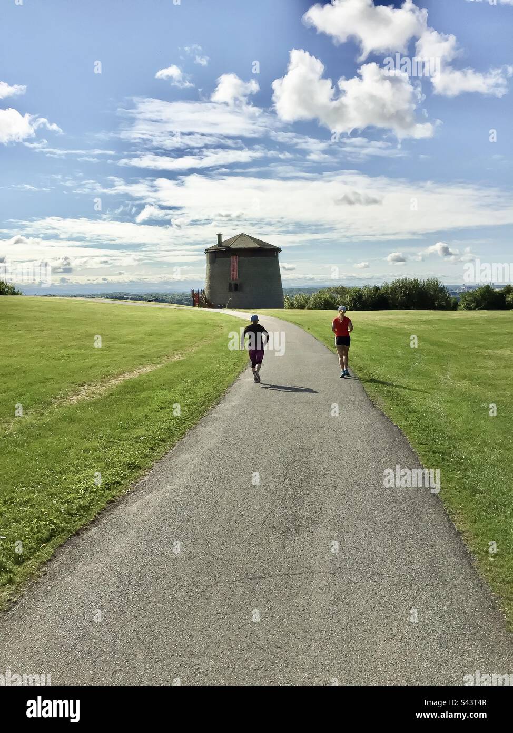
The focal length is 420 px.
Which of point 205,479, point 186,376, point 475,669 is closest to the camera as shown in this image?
point 475,669

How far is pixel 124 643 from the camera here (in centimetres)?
423

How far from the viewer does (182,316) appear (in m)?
38.7

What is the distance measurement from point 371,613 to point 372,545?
4.24ft

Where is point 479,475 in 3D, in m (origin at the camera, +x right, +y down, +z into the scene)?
(4.33, 2.12, 8.21)

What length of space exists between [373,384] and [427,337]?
677 inches

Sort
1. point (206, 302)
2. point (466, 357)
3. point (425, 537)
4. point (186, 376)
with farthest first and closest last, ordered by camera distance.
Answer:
point (206, 302) > point (466, 357) > point (186, 376) > point (425, 537)

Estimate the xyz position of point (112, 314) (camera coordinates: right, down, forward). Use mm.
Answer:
(-12497, -4517, 36719)

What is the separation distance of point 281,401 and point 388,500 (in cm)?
619

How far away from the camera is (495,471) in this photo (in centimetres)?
842

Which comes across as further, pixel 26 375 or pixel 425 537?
pixel 26 375

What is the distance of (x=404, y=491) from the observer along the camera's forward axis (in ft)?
24.2

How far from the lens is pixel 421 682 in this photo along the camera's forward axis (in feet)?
12.5

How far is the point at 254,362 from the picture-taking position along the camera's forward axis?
15.3 m

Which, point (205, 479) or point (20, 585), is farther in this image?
point (205, 479)

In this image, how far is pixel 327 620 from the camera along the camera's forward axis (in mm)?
4453

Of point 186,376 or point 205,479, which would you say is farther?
point 186,376

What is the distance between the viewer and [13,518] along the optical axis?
22.2ft

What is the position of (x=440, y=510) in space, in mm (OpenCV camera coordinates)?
(2941, 2300, 6758)

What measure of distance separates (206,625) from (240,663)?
0.60 meters

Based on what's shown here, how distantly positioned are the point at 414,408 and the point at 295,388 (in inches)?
154

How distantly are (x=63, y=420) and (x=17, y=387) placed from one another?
387 centimetres

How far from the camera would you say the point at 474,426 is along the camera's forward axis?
11422 millimetres
